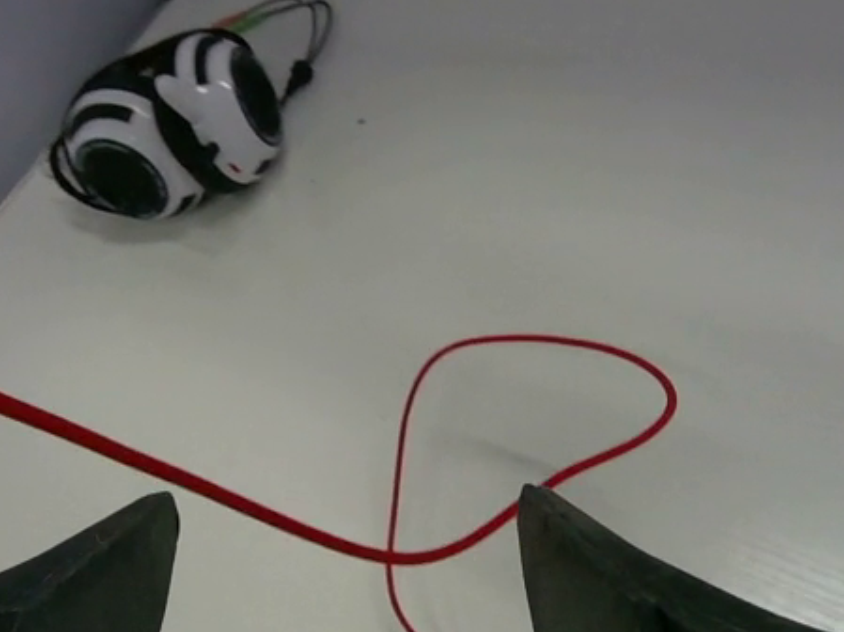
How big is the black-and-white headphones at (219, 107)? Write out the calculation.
Actual size: about 20.4 cm
Endpoints: (53, 172), (311, 72)
Size in the image = sqrt((311 - 53)^2 + (172 - 72)^2) = 277 px
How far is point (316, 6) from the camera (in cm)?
60.6
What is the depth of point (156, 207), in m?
0.51
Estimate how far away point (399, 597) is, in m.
0.35
